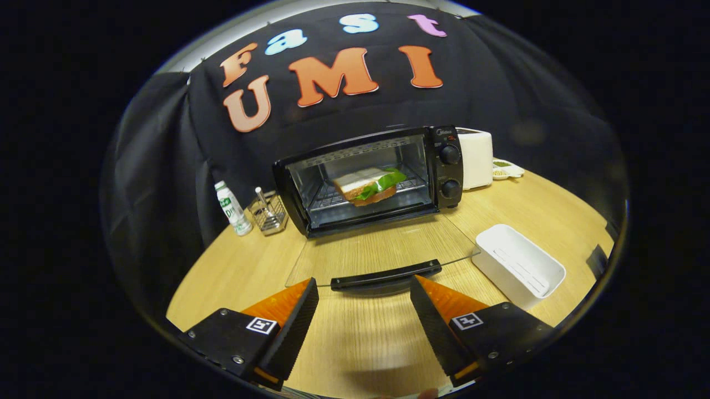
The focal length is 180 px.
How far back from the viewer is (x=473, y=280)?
189 millimetres

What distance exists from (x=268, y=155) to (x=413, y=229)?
77.4 cm

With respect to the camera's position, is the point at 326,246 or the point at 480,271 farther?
the point at 326,246

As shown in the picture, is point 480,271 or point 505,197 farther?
point 505,197

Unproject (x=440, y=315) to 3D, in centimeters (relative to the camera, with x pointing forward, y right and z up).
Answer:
(7.8, 4.5, -7.1)

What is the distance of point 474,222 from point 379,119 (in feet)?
1.975

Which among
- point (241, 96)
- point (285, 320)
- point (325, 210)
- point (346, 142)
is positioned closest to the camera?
point (285, 320)

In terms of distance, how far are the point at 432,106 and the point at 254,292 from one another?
0.927 m

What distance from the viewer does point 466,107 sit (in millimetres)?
612

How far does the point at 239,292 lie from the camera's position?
26.0 cm

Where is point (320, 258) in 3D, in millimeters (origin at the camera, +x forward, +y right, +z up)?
(306, -70, -105)

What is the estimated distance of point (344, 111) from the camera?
25.65 inches

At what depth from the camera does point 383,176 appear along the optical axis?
28.7 centimetres

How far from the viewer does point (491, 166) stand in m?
0.355

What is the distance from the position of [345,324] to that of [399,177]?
26.2 centimetres

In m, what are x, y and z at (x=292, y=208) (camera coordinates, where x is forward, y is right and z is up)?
(0.320, -0.127, -0.002)

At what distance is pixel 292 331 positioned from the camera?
2.83 inches

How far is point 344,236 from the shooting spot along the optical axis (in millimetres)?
346

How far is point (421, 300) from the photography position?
0.113 meters

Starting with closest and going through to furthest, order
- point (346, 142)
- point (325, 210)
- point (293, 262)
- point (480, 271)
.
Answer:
point (480, 271) → point (346, 142) → point (293, 262) → point (325, 210)

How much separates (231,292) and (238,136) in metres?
0.836

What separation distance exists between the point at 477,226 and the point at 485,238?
99 millimetres

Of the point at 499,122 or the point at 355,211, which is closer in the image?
the point at 355,211
